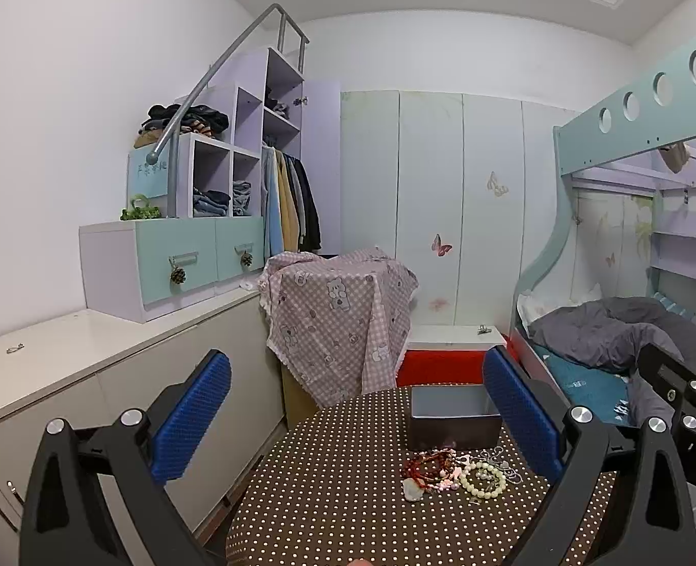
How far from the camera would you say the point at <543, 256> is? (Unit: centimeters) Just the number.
164.3

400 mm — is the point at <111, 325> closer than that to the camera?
No.

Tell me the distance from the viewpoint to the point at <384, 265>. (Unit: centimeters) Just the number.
144.2

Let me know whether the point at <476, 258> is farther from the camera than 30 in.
Yes.

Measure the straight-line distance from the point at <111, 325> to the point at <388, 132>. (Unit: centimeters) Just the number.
171.5

